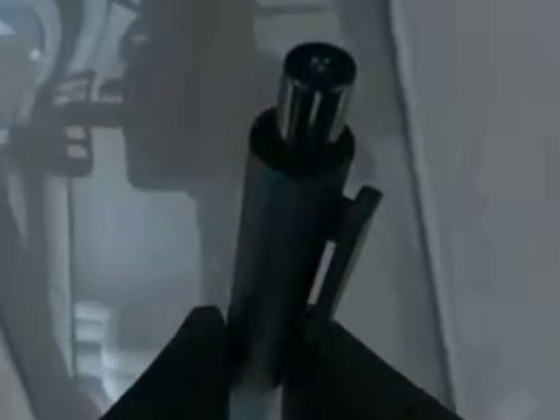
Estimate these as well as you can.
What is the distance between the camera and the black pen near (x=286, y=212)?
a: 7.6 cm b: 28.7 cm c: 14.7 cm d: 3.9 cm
a

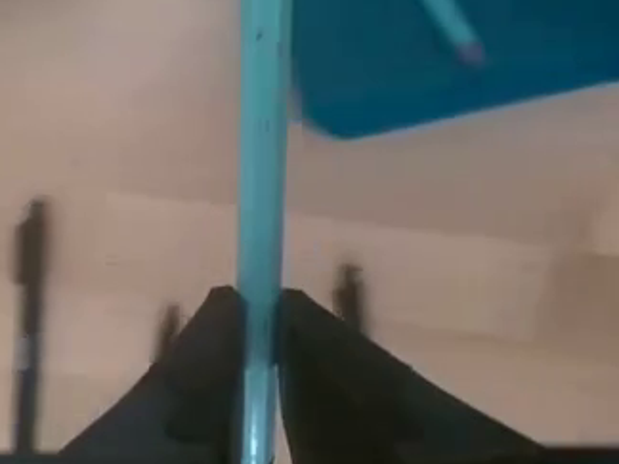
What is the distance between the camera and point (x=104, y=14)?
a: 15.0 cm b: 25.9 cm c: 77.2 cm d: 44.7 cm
b

